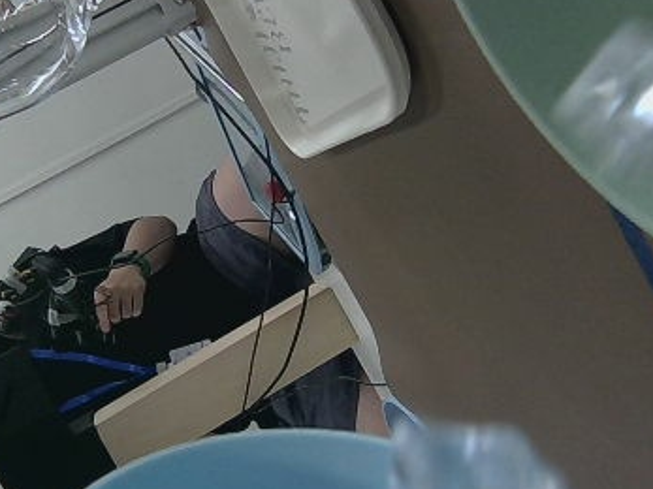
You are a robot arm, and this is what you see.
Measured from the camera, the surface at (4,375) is 118 cm away.
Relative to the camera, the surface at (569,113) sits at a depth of 18 cm.
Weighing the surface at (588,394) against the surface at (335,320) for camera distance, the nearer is the surface at (588,394).
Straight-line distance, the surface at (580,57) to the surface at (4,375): 114 cm.
